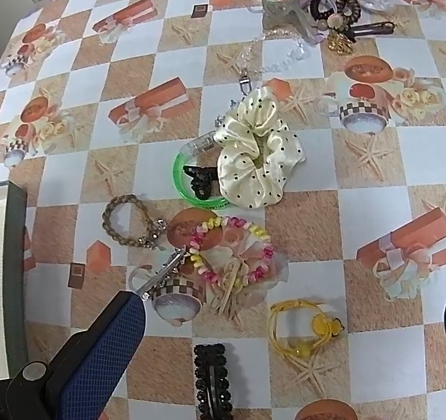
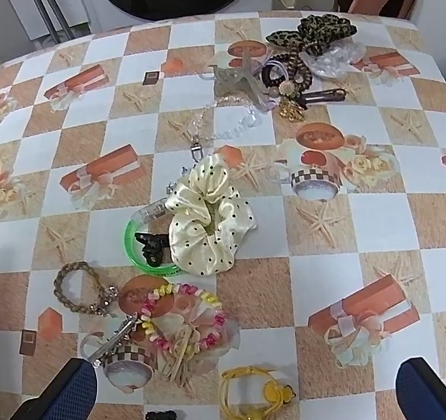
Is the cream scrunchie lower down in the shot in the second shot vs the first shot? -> Yes.
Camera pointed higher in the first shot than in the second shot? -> No.
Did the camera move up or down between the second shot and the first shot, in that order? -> Down.
